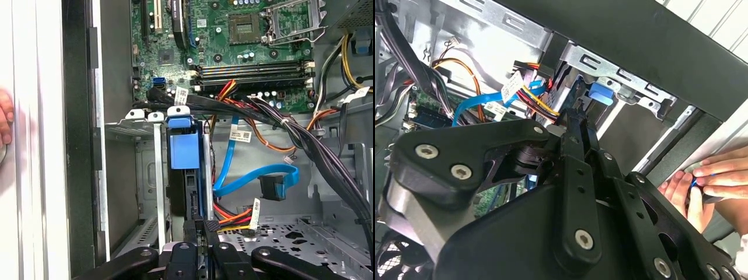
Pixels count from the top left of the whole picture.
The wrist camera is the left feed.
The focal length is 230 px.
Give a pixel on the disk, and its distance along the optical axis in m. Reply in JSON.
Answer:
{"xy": [183, 148], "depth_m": 0.175}

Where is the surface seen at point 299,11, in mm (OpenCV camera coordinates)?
(153, -176, 306)

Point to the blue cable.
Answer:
(237, 183)

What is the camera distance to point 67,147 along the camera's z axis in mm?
165

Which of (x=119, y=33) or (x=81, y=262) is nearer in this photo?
(x=81, y=262)

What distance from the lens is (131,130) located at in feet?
0.804

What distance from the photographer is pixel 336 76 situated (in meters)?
0.308

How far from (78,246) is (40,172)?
241 mm

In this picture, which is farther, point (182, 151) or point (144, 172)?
point (144, 172)

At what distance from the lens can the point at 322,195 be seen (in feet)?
0.851

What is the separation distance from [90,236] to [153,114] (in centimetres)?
9.9

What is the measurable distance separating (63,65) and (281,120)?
0.207m

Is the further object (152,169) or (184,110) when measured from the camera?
(152,169)

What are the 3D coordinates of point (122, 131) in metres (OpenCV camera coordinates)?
(-0.064, -0.012, 0.236)

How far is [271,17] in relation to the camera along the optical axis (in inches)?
12.11

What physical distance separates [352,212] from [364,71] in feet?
0.632

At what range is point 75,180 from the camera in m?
0.164

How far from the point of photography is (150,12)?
31.8cm

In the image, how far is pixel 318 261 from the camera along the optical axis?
20.6 cm
